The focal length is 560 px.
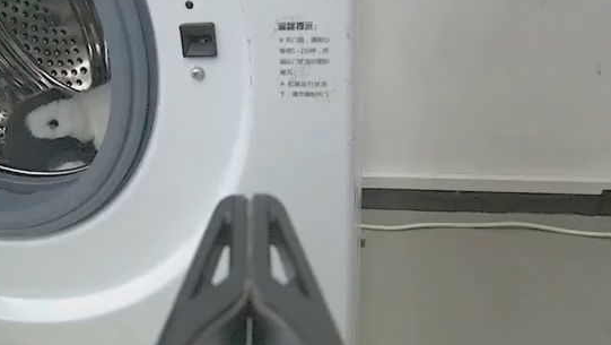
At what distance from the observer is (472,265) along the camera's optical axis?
0.945 metres

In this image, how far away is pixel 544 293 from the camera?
0.881 metres

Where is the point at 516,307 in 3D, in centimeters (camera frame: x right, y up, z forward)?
(31.5, -20.2, 85.5)

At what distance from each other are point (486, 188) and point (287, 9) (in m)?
0.750

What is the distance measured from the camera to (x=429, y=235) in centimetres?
102.7

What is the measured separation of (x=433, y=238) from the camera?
40.16 inches

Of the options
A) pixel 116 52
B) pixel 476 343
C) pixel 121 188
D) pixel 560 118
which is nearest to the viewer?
pixel 116 52

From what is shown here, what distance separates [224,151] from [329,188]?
86 mm

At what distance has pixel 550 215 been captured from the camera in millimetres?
1009

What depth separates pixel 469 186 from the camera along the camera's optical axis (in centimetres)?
102.3

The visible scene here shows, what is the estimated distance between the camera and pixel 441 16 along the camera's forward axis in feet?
3.022

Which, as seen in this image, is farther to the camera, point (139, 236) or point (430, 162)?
point (430, 162)

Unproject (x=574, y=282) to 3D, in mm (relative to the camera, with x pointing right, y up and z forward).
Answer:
(417, -172, 900)

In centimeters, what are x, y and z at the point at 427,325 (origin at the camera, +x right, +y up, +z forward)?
(18.1, -22.7, 83.4)

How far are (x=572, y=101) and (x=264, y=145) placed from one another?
0.710 metres

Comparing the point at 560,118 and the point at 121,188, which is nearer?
the point at 121,188

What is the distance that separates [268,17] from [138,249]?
0.238 meters

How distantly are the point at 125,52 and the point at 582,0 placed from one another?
2.432ft

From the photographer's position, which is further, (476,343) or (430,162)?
(430,162)

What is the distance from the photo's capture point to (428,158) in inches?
40.05

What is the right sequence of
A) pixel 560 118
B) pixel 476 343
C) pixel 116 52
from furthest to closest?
1. pixel 560 118
2. pixel 476 343
3. pixel 116 52

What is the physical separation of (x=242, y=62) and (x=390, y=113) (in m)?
0.633

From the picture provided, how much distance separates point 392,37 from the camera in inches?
37.17
